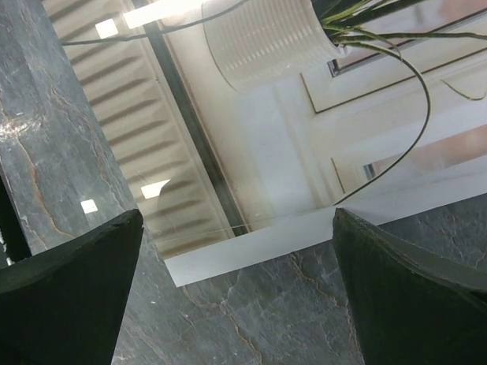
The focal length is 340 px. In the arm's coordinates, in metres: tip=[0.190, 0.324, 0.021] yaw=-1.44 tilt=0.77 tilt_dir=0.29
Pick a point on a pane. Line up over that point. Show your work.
Pane: pixel (455, 6)
Where the gripper would land: (239, 210)
Gap right in the image ≈ 0.085 m
Gap up in the image ≈ 0.083 m
Image right, in the arm's axes = (cos(yaw), sin(yaw)) = (cos(-1.44), sin(-1.44)) = (0.130, -0.991)
Image up, in the arm's axes = (-sin(yaw), cos(yaw)) = (0.991, 0.130)
Move = gap right × image right + gap up × image up = 0.085 × (0.130, -0.991) + 0.083 × (0.991, 0.130) = (0.093, -0.073) m
Target = tip + move = (0.190, 0.324) + (0.093, -0.073) = (0.283, 0.251) m
Length of the move = √(0.093² + (-0.073)²) = 0.118 m
Lined up to begin with (within 0.02 m)? 0.118 ≥ 0.02, so no
